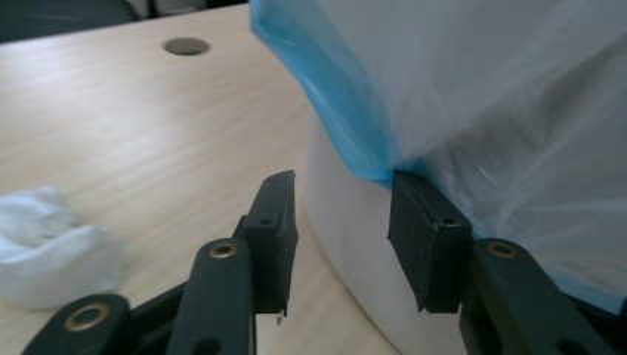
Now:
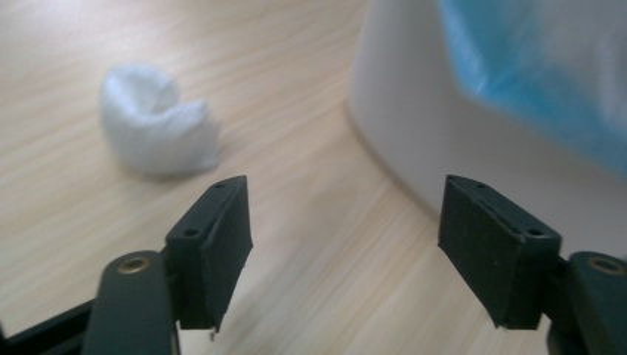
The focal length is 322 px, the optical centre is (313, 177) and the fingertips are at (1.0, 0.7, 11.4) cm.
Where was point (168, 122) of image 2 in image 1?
[50, 253]
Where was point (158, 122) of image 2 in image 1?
[37, 254]
